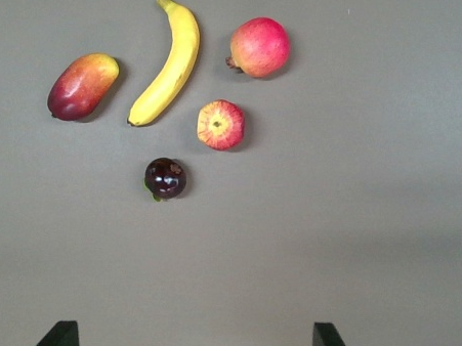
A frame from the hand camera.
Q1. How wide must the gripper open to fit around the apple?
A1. ~6.3 centimetres

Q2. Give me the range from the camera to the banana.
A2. ~55.7 centimetres

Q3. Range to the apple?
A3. ~53.4 centimetres

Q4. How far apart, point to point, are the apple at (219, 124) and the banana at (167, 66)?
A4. ~11.6 centimetres

